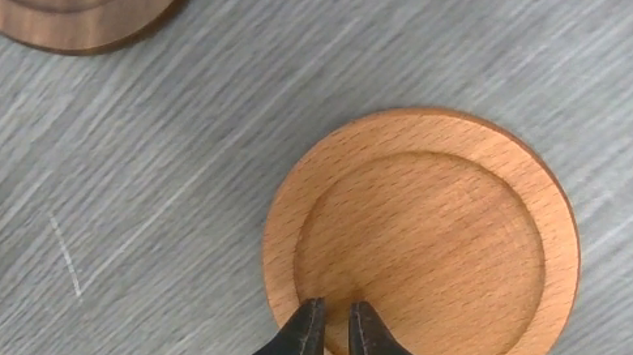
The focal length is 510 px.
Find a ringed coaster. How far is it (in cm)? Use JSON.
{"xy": [423, 214], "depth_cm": 14.2}
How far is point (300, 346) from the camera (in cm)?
10.5
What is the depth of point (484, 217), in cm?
13.9
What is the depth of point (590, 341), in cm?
15.1
